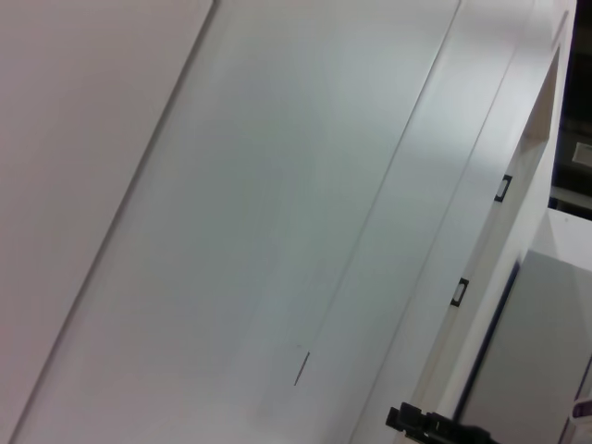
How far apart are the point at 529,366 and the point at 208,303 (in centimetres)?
189.0

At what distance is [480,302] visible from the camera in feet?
4.76

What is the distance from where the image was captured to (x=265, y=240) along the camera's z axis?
0.45 m

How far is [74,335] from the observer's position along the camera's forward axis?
0.32 meters

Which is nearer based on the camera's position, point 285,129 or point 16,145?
point 16,145

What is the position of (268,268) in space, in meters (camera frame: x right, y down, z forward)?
(-0.018, 0.038, 0.479)

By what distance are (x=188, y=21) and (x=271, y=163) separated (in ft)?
0.46

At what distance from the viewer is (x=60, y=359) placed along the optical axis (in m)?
0.31

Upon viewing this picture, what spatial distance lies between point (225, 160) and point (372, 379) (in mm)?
670

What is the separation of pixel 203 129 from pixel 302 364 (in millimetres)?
379

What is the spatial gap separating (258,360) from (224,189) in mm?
221

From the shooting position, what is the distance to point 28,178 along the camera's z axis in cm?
25.2

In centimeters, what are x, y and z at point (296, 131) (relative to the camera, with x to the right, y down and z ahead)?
(0.5, -7.0, 42.2)

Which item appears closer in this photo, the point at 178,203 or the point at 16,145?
the point at 16,145

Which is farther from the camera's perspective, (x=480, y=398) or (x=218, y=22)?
(x=480, y=398)

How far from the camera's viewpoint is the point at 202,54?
12.20 inches

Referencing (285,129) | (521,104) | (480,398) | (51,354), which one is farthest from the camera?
(480,398)

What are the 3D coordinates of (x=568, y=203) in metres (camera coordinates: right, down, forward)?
(1.934, -0.149, 3.953)

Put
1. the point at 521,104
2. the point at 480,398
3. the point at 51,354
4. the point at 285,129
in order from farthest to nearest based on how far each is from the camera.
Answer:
the point at 480,398
the point at 521,104
the point at 285,129
the point at 51,354

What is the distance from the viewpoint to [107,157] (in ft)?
0.93

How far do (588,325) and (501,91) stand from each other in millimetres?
1454

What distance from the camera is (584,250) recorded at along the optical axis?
2.08m

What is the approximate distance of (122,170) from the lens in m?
0.29
